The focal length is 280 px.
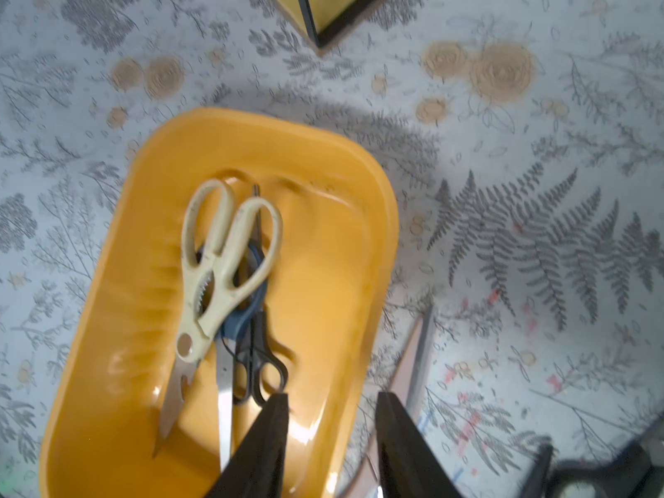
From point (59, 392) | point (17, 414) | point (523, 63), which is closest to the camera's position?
point (59, 392)

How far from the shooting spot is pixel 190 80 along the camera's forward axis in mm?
245

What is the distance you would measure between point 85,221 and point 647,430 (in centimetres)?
43.5

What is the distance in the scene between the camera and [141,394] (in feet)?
0.672

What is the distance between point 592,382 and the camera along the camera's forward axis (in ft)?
0.573

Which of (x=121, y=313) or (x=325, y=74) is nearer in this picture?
(x=121, y=313)

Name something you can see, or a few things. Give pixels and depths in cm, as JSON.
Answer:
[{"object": "cream kitchen shears", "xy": [213, 276], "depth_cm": 20.0}, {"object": "storage box", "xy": [262, 123], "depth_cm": 15.7}]

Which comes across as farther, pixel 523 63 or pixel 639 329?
pixel 523 63

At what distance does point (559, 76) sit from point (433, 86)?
0.085 metres

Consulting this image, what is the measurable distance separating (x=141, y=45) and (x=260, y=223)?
0.205 metres

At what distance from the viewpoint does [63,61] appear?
270 mm

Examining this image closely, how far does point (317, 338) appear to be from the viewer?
20.0cm

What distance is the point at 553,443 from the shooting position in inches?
6.88

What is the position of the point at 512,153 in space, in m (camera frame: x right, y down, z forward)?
(0.126, -0.062, 0.196)

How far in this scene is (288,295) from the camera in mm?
207

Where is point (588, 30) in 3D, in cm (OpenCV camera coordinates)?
(18.0, -14.3, 19.6)

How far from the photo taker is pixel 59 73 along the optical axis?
0.269 meters

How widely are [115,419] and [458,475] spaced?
23.1 centimetres
